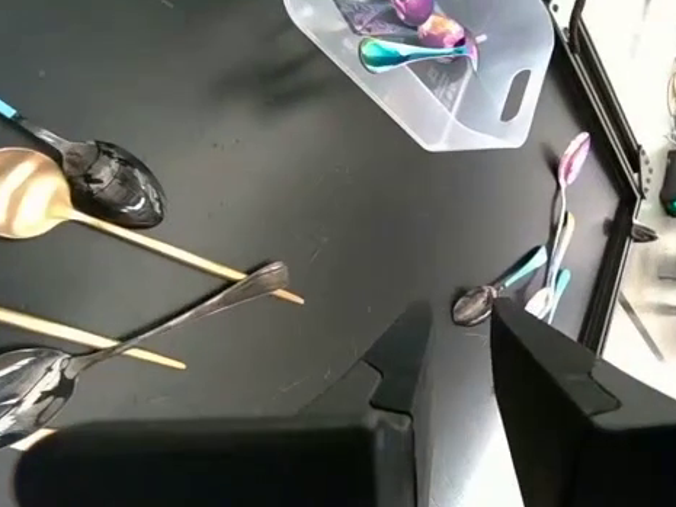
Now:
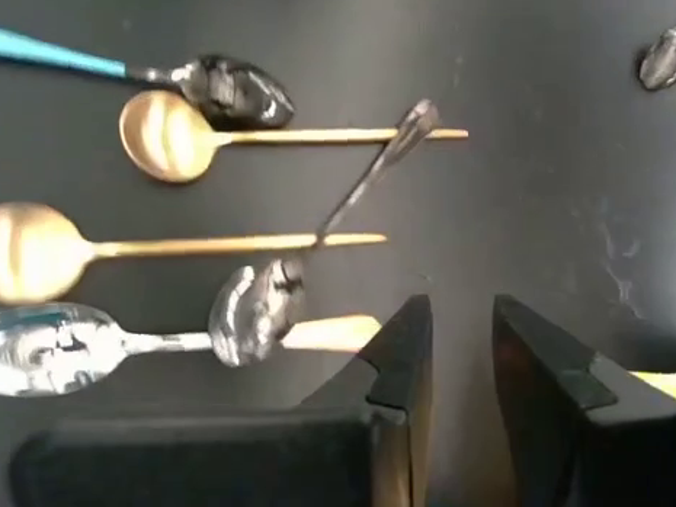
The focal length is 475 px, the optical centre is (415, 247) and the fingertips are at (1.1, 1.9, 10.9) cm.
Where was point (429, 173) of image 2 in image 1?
[257, 323]
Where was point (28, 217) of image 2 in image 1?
out of view
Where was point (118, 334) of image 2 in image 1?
out of view
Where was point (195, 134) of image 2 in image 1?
[51, 203]
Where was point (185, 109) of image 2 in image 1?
[55, 177]
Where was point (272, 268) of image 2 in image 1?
[53, 359]
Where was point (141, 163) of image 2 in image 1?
out of view
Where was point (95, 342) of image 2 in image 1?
out of view
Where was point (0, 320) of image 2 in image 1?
out of view
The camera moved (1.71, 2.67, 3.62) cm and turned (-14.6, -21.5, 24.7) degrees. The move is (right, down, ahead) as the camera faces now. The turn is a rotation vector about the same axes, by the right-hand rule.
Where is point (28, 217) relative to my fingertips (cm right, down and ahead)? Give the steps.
Match in image 1: out of view, so can't triangulate
Estimated depth ≈ 19.0 cm
Right of the camera ≈ -15.7 cm
Down from the camera ≈ -1.2 cm
Offset = (right, down, depth) - fingertips = (-15.7, -1.2, 19.0) - (1.1, 1.9, 10.9) = (-16.8, -3.1, 8.1) cm
Between the fingers? no
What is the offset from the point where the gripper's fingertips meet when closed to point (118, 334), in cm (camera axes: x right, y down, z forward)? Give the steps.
Match in image 1: out of view, so can't triangulate
Estimated depth ≈ 20.2 cm
Right of the camera ≈ -12.8 cm
Down from the camera ≈ 3.8 cm
Offset = (right, down, depth) - fingertips = (-12.8, 3.8, 20.2) - (1.1, 1.9, 10.9) = (-13.9, 1.9, 9.3) cm
Between the fingers? no
